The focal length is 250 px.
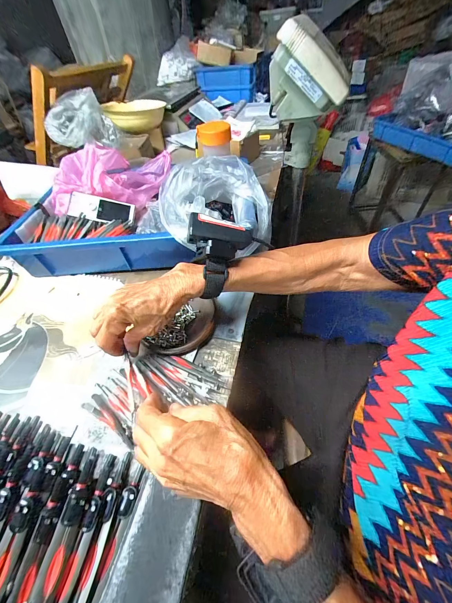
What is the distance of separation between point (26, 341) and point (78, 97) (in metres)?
0.658

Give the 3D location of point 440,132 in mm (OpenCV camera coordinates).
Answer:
(830, -656, 988)

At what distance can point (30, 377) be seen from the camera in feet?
1.096

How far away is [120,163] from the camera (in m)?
0.560

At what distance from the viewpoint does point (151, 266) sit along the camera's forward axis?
44.3 centimetres

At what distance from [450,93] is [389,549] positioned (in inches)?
60.90

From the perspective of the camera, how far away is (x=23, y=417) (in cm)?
29.8

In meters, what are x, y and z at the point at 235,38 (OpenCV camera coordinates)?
(0.054, -1.539, 1.491)

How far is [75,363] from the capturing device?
345 millimetres

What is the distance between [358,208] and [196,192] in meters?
1.646

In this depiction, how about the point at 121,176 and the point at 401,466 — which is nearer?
the point at 401,466

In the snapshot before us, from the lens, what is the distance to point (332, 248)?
0.292 meters

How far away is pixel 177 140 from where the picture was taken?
0.839m

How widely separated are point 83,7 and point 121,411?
1429mm

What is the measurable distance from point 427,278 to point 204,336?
0.245 metres

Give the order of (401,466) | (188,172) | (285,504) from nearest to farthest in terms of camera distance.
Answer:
(285,504) < (401,466) < (188,172)

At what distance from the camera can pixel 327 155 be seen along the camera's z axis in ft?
6.306

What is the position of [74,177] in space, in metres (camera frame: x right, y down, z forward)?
(-0.306, -0.251, 0.515)

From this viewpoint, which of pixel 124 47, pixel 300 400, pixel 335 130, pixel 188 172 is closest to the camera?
pixel 188 172

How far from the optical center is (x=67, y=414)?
298 mm

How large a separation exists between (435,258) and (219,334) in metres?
0.245
